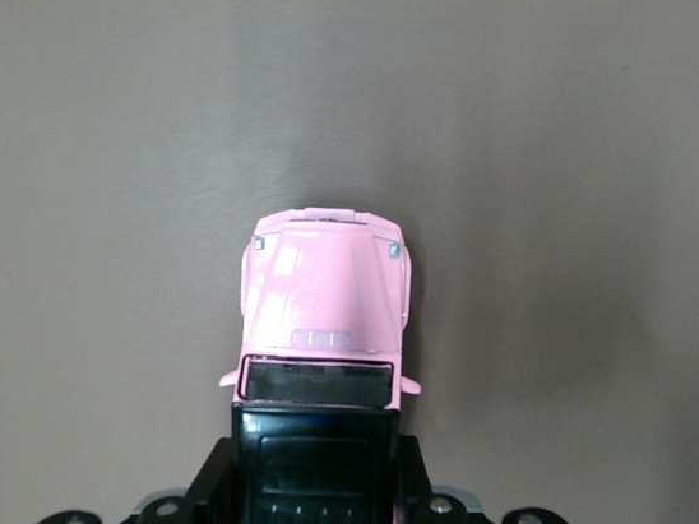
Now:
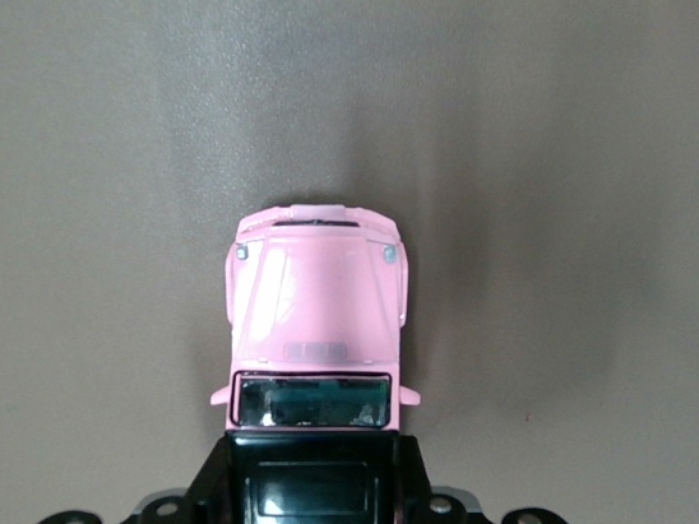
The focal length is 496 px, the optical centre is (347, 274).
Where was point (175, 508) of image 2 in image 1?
on the gripper
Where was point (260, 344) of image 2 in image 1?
moved
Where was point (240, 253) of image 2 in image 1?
moved
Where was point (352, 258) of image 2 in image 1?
moved
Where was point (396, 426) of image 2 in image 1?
moved
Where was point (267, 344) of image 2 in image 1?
moved
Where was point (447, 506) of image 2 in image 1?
on the gripper
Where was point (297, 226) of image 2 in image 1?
moved
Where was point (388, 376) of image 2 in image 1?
moved
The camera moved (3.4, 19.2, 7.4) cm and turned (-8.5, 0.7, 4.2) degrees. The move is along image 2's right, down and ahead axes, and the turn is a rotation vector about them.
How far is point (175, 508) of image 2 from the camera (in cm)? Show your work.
In image 1: it moves with the camera, so can't triangulate
Depth by eye ≈ 11.4 cm
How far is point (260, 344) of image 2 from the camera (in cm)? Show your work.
In image 1: it moved, so can't triangulate
Depth by eye ≈ 13.2 cm
